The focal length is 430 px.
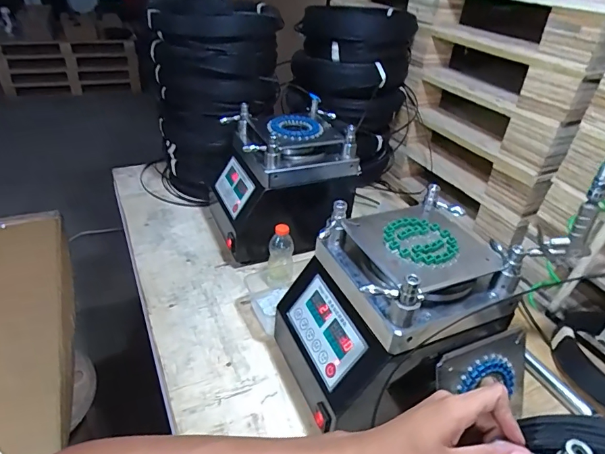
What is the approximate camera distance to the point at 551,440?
0.35 m

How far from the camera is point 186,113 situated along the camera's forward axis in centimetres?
108.1

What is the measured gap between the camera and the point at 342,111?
1.13 meters

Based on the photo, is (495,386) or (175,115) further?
(175,115)

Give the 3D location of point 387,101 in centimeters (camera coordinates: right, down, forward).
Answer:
(23.8, -35.1, 119.5)

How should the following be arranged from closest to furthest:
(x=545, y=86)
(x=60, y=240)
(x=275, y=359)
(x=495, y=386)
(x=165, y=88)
(x=495, y=386) < (x=275, y=359) < (x=545, y=86) < (x=165, y=88) < (x=60, y=240)

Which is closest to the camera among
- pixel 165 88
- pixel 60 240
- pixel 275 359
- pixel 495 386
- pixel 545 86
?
pixel 495 386

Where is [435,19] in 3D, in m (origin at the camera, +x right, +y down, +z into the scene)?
(0.375, -0.584, 1.203)

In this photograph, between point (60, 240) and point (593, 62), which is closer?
point (593, 62)

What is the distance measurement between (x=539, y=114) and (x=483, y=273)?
58.3 cm

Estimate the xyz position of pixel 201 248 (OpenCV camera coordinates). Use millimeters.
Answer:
(-239, 52, 1008)

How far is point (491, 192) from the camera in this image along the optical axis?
1.13 metres

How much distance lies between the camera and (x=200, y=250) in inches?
39.36

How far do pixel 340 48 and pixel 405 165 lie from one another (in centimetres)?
46.2

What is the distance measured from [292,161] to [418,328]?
47.4 cm

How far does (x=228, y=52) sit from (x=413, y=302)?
2.471ft

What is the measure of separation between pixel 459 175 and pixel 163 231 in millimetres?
828

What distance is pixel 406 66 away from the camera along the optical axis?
1.23m

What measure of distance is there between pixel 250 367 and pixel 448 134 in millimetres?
849

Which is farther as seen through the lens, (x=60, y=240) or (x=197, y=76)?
(x=60, y=240)

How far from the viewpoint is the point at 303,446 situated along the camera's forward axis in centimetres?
37.7

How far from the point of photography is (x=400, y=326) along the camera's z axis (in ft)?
1.69

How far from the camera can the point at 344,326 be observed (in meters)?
0.60
